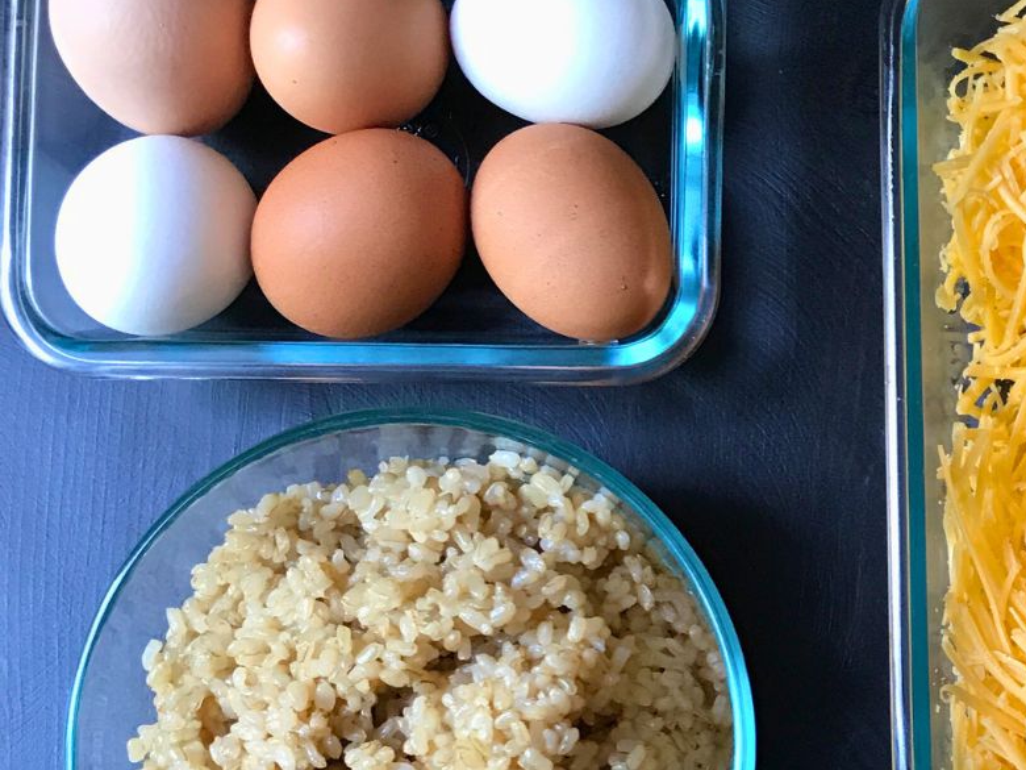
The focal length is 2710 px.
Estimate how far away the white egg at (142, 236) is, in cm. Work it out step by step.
Endpoints: (154, 135), (154, 339)
Real span ≈ 5.1 cm
Apparent span = 339 - 135 = 204 px
Depth = focal length × real span / apparent span = 2710 × 5.1 / 204 = 67.7 cm
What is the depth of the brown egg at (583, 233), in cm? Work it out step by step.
Endpoints: (570, 124), (570, 339)
Real span ≈ 5.3 cm
Apparent span = 339 - 124 = 215 px
Depth = focal length × real span / apparent span = 2710 × 5.3 / 215 = 66.8 cm
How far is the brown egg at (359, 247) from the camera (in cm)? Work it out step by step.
Endpoints: (250, 233), (468, 233)
Real span ≈ 5.3 cm
Apparent span = 468 - 250 = 218 px
Depth = focal length × real span / apparent span = 2710 × 5.3 / 218 = 65.9 cm
